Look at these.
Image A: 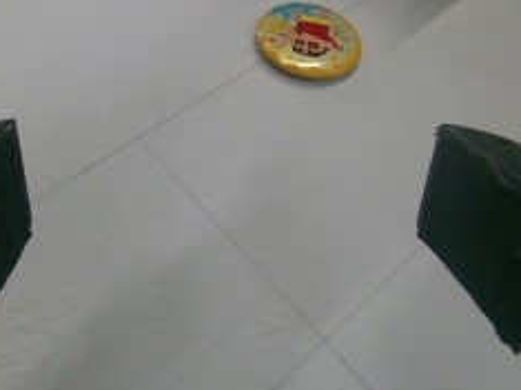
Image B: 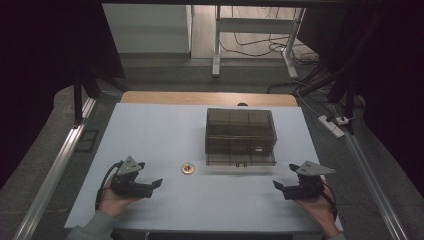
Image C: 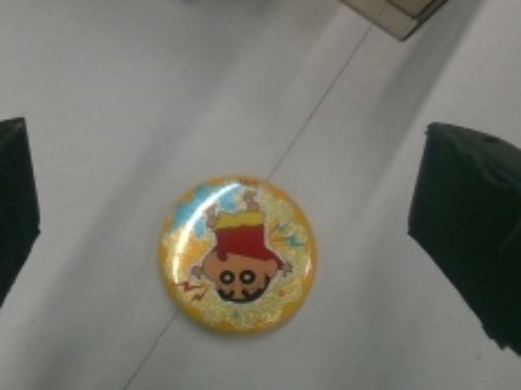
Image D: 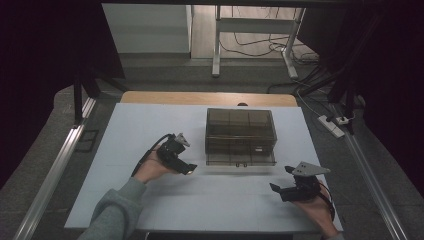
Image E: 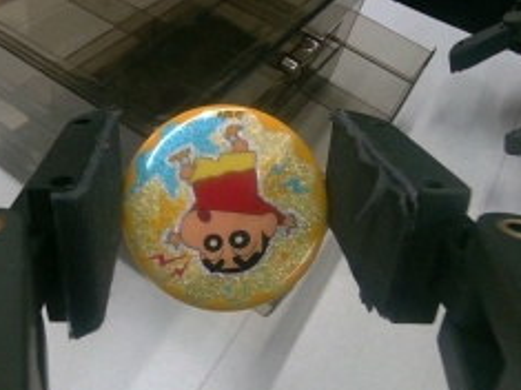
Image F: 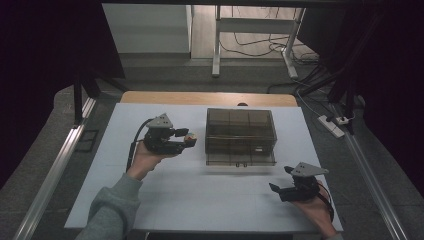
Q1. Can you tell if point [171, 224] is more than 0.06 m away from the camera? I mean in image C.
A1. Yes.

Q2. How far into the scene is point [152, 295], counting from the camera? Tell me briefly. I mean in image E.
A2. Looking through the camera, point [152, 295] is about 0.248 m away.

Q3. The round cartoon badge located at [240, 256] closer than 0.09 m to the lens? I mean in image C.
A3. No.

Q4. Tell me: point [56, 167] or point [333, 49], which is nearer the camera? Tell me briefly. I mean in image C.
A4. Depth-wise, of point [56, 167] and point [333, 49], the nearer is point [56, 167].

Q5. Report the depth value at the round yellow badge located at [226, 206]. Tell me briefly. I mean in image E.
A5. The round yellow badge located at [226, 206] appears at a camera distance of 0.092 m.

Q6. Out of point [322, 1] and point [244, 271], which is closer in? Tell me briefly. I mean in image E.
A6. Depth-wise, of point [322, 1] and point [244, 271], the nearer is point [244, 271].

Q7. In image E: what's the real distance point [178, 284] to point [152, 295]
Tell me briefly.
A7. The distance from point [178, 284] to point [152, 295] is 0.167 m.

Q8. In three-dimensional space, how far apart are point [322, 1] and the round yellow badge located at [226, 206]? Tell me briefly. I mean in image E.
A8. Point [322, 1] and the round yellow badge located at [226, 206] sit about 0.211 m from each other.

